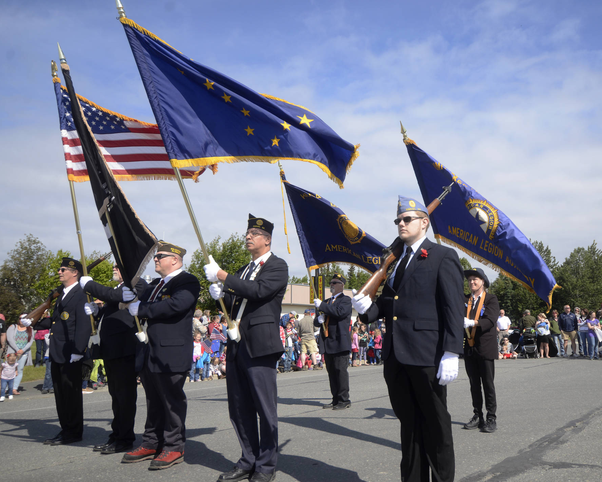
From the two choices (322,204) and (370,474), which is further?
(322,204)

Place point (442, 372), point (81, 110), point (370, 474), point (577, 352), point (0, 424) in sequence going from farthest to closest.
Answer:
point (577, 352) > point (0, 424) > point (81, 110) > point (370, 474) > point (442, 372)

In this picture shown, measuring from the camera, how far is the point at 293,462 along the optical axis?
492cm

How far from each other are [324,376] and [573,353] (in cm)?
1154

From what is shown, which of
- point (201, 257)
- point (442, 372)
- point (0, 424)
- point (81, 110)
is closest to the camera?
point (442, 372)

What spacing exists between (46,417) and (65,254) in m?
37.1

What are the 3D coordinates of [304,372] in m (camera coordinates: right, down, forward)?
(0.12, 4.24, 16.74)

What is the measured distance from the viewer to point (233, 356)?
4.51 metres

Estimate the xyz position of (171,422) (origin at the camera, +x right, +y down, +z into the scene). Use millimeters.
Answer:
(-1219, 1706, 4878)

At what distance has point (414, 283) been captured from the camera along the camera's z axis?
3.62m

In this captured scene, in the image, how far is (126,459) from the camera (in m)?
4.99

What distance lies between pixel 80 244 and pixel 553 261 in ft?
180

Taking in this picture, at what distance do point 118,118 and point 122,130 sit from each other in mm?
192

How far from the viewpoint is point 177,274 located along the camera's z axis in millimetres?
5244

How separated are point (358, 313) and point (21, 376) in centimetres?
1083

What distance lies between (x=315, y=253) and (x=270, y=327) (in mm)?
4211

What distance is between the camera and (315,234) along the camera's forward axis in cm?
857

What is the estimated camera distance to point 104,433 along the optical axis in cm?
663

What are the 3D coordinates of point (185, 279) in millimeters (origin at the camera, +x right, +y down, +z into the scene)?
(-1147, 380, 5175)

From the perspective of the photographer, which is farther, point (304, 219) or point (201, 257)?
point (201, 257)

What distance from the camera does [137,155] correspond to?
286 inches

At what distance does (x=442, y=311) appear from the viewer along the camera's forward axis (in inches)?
139

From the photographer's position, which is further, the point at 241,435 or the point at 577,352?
the point at 577,352
